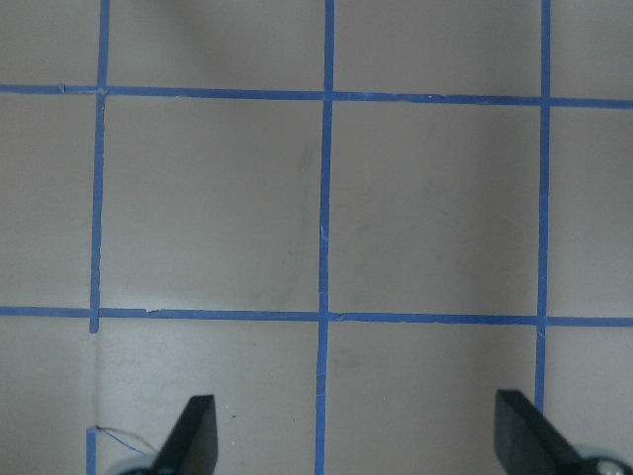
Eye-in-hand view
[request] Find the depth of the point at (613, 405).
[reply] 50.3 centimeters.
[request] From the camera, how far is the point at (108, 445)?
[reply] 49.5 centimeters.
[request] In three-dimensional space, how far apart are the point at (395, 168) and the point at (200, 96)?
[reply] 22.2 centimeters.
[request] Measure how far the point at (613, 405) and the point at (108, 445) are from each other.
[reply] 55.3 centimeters.
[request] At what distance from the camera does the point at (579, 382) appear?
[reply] 50.2 centimeters.
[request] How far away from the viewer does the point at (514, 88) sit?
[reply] 49.7 centimeters.
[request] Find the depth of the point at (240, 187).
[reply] 49.4 centimeters.
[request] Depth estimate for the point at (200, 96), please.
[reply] 49.2 centimeters.
